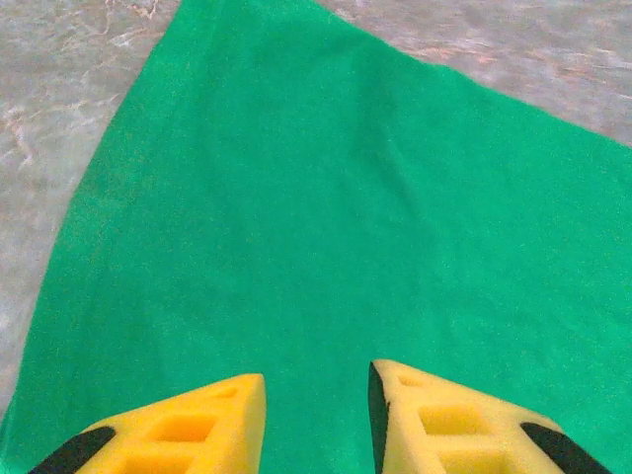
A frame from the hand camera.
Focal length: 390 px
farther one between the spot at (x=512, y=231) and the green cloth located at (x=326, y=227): The spot at (x=512, y=231)
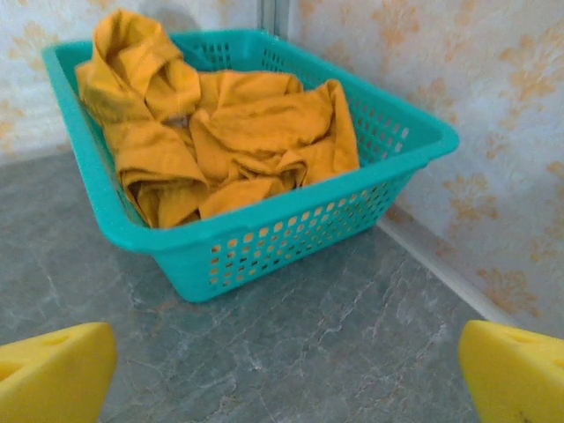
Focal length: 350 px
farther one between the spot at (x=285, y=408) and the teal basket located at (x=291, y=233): The teal basket located at (x=291, y=233)
